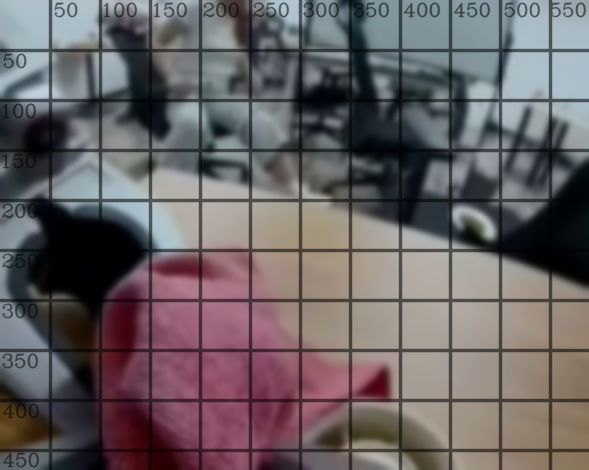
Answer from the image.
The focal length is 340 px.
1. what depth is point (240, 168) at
Roughly 245 centimetres.
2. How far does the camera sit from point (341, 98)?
Roughly 297 centimetres.
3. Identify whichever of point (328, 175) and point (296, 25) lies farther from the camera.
Point (296, 25).
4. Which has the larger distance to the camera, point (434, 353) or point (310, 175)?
Point (310, 175).
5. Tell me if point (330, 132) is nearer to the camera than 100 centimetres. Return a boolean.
False
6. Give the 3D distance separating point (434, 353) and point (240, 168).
Roughly 236 centimetres.
